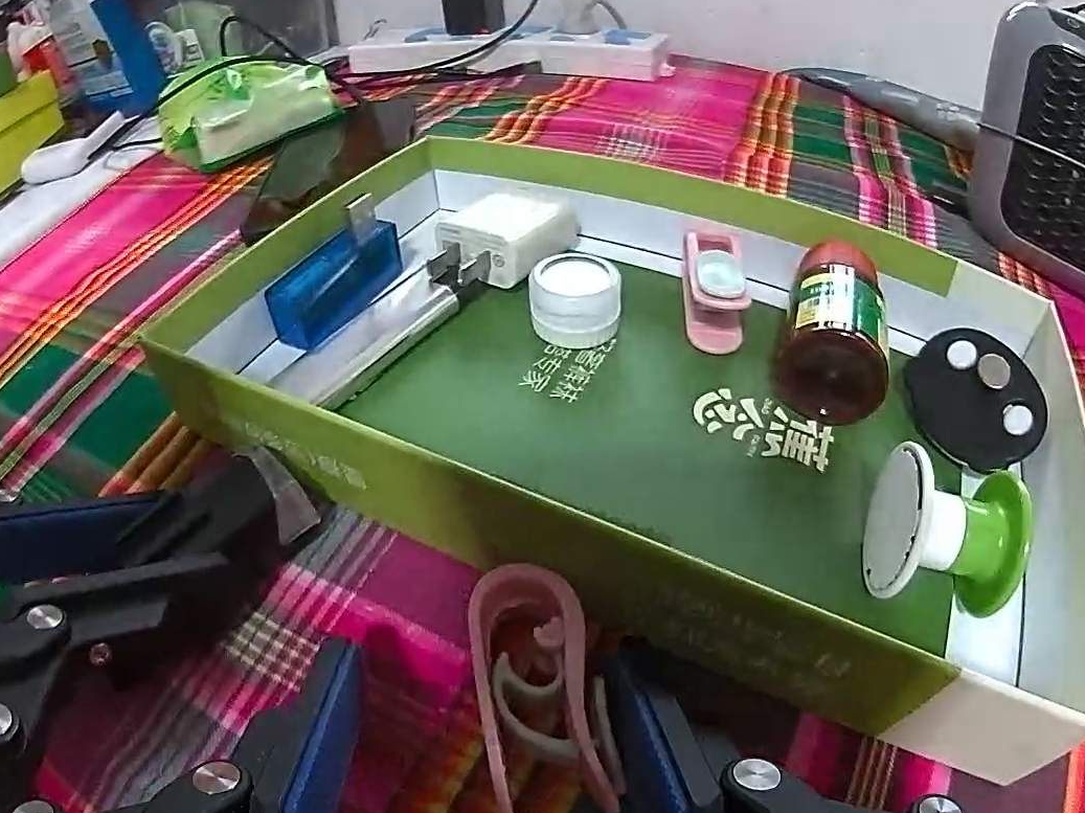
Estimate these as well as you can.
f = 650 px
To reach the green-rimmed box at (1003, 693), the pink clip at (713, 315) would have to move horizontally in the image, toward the right.
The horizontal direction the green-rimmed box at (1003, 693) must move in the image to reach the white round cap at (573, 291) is left.
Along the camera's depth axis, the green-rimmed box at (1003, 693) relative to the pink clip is closer.
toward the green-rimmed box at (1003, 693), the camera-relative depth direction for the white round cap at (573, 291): closer
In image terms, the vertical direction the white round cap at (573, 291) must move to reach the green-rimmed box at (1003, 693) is down.
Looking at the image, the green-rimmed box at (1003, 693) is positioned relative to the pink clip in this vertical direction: down.
